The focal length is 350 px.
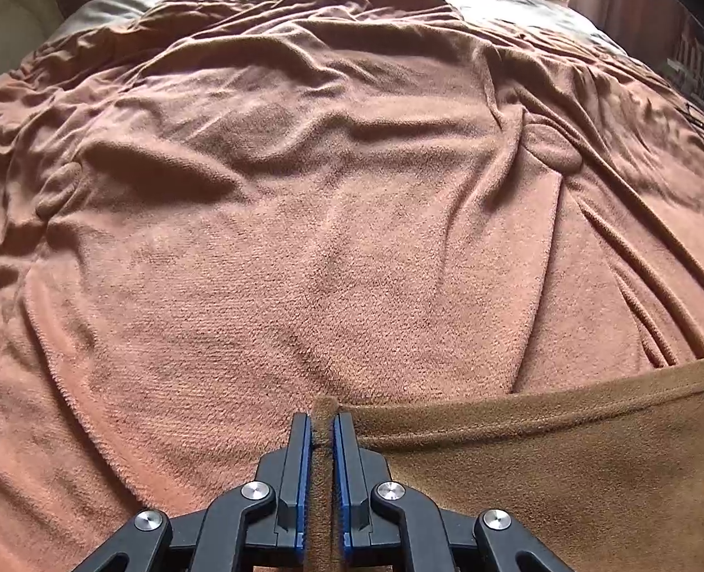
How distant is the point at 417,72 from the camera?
25.1 centimetres

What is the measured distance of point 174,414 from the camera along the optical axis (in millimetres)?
116

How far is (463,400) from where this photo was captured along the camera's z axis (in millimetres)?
118

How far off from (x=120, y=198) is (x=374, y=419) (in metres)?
0.214

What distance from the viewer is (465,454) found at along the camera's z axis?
0.102 metres

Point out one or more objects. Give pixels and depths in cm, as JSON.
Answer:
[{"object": "rust-pink blanket", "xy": [316, 224], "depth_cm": 17.5}, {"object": "plain tan-brown garment", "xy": [569, 477], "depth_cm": 9.0}]

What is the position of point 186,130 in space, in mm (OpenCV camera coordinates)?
(-114, -116, 208)

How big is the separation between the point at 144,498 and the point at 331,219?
15.3 cm

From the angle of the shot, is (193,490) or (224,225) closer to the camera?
(193,490)

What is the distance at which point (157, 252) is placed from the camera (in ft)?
0.551

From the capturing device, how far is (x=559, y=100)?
0.232 meters

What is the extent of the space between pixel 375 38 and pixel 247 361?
0.309m

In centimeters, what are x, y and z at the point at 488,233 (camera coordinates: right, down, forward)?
(7.3, -2.9, 17.1)

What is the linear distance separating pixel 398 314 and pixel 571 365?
82 mm

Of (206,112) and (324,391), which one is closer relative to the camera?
(324,391)

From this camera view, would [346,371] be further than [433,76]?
No

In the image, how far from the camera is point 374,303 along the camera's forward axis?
148 millimetres

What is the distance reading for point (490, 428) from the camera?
0.348 feet
